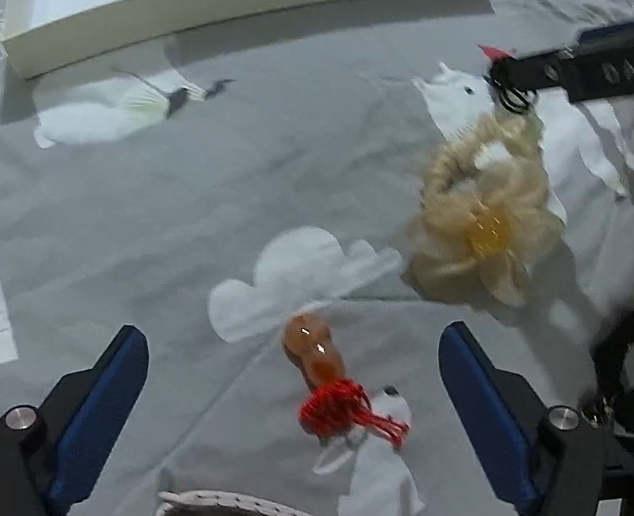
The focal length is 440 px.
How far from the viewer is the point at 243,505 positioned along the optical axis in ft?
0.421

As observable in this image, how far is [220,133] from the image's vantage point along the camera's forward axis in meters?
0.199

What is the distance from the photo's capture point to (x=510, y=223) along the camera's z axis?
0.168 meters

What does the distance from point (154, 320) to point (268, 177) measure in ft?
0.262

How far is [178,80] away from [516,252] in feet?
0.613

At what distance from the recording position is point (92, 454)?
2.67 inches

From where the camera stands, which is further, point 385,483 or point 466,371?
point 385,483

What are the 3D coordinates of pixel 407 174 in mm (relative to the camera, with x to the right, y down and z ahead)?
(43, -39, 200)

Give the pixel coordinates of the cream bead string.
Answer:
(486, 219)

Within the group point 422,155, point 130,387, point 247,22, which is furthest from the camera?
point 247,22

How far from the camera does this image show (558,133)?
22.3 centimetres

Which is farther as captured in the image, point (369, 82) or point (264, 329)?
point (369, 82)

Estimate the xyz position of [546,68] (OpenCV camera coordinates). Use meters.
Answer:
(0.110, -0.086, 0.171)

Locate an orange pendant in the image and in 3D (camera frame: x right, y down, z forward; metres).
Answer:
(315, 350), at (0.000, 0.035, 0.163)

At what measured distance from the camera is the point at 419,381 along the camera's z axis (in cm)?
16.7

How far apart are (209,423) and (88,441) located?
0.092 metres

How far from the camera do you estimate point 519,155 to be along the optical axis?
0.192 m

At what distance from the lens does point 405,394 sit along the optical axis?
16.5 cm

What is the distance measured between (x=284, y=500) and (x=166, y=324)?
0.083 m
